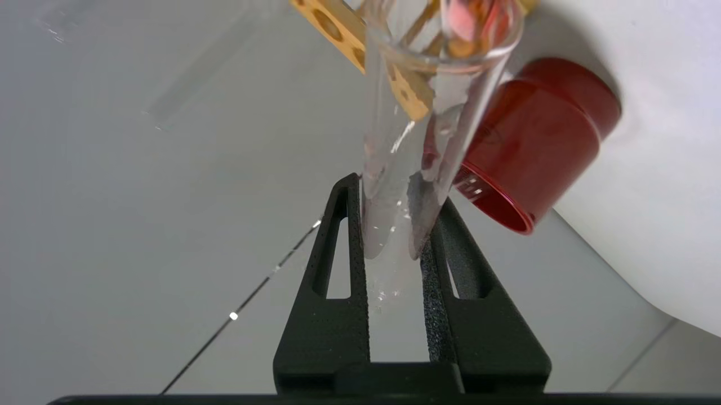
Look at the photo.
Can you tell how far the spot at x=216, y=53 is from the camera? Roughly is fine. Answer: 40 centimeters.
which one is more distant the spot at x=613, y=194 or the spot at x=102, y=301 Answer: The spot at x=102, y=301.
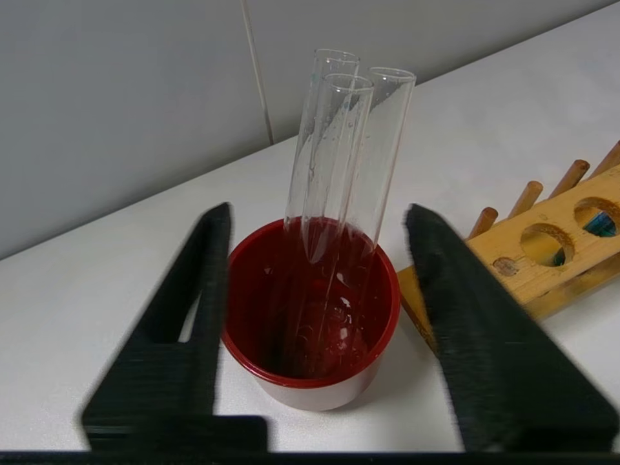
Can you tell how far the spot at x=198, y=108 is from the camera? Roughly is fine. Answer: 31 centimeters.
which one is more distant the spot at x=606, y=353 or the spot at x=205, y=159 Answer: The spot at x=205, y=159.
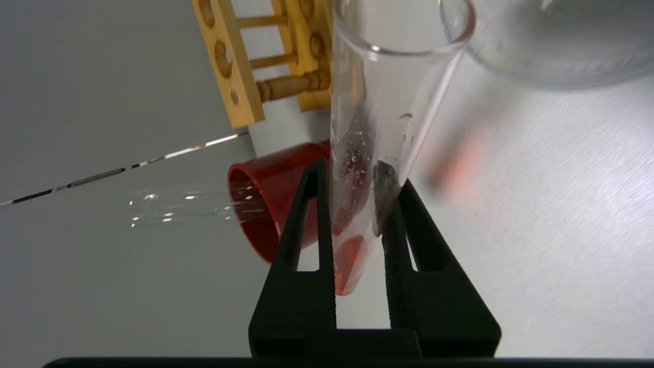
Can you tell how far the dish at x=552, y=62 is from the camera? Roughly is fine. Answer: 14 centimeters.
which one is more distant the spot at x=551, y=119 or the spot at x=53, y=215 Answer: The spot at x=53, y=215.
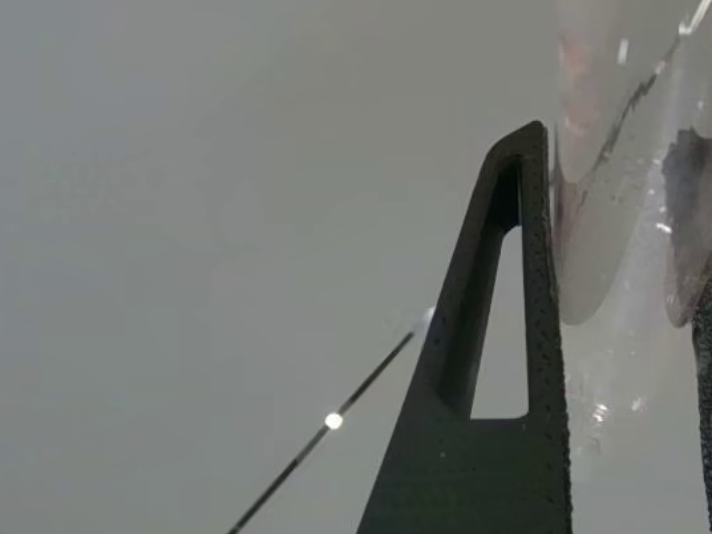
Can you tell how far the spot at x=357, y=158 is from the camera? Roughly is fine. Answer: 43 centimeters.
